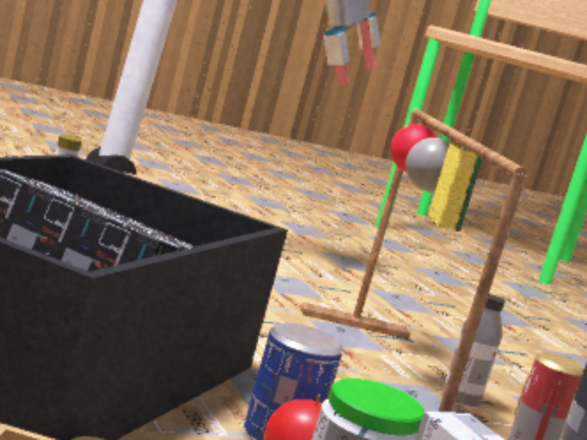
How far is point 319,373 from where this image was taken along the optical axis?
3.090 ft

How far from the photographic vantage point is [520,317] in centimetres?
178.3

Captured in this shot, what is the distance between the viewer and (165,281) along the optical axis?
2.897ft

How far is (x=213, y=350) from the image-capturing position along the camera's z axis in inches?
40.92

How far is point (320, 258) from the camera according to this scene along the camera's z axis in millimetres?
1817

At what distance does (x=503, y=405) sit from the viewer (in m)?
1.275

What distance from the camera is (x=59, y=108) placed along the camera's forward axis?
2.777 metres

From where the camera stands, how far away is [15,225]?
100.4 centimetres

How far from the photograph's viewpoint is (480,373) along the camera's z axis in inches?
48.44
